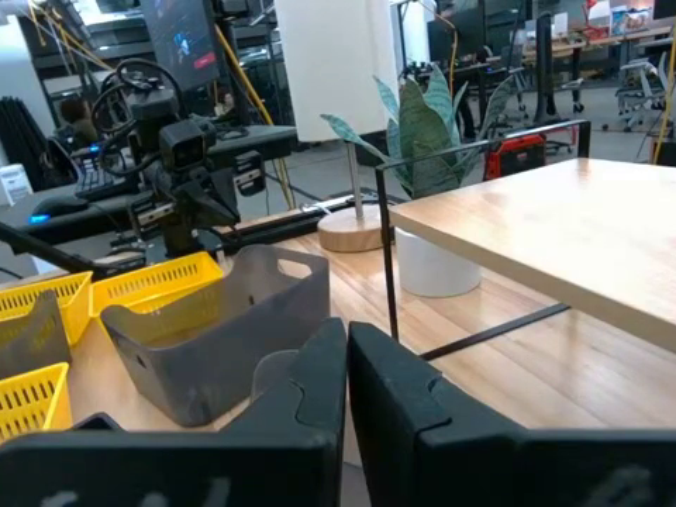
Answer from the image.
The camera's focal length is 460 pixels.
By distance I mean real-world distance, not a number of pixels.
the point at (578, 190) → the point at (558, 45) length - 3906 mm
true distance the point at (517, 273) to the point at (382, 485) - 184 mm
the point at (578, 190) distance from lens - 331 mm
greater camera distance (the point at (333, 75), the point at (558, 45)) - The point at (558, 45)
real distance the point at (197, 55) to the point at (333, 75) - 637 mm
